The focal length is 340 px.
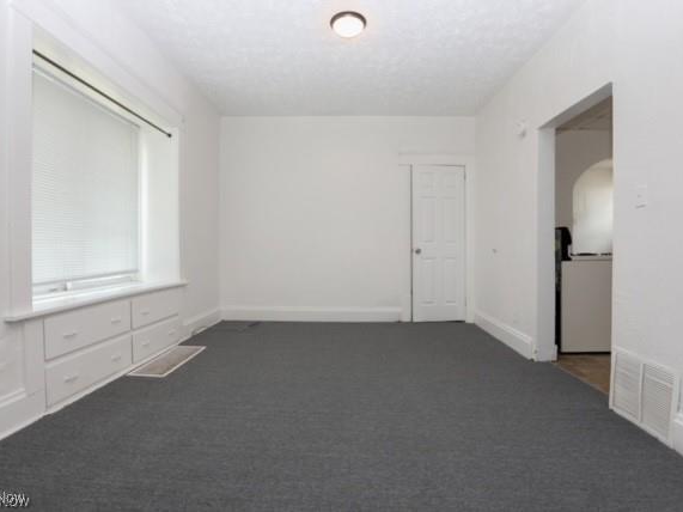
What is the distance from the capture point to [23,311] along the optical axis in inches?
71.5

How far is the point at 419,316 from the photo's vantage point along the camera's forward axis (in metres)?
4.63

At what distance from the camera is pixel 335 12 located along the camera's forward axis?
8.46ft

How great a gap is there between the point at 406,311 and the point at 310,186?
2132 millimetres

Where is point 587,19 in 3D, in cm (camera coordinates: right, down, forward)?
(170, -163, 237)

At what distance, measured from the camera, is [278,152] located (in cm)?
465

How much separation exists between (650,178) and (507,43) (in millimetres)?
1812

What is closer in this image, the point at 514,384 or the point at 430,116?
the point at 514,384

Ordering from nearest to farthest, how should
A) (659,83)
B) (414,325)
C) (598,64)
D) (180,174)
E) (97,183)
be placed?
(659,83) → (598,64) → (97,183) → (180,174) → (414,325)

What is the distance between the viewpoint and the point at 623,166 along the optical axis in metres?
2.02

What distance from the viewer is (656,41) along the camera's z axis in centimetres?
180

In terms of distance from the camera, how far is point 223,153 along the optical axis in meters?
4.66

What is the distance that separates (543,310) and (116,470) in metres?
3.16

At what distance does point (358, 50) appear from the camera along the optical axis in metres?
3.07

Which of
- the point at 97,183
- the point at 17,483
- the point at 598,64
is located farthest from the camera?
the point at 97,183

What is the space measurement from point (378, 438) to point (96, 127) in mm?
3193

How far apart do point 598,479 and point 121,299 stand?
119 inches

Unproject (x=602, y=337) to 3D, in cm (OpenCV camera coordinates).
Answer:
(242, 76, 320)

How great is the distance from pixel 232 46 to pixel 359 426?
3.16 metres

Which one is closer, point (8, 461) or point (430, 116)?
point (8, 461)

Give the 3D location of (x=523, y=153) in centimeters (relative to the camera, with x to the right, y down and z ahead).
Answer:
(174, -98, 328)

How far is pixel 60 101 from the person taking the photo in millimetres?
2496
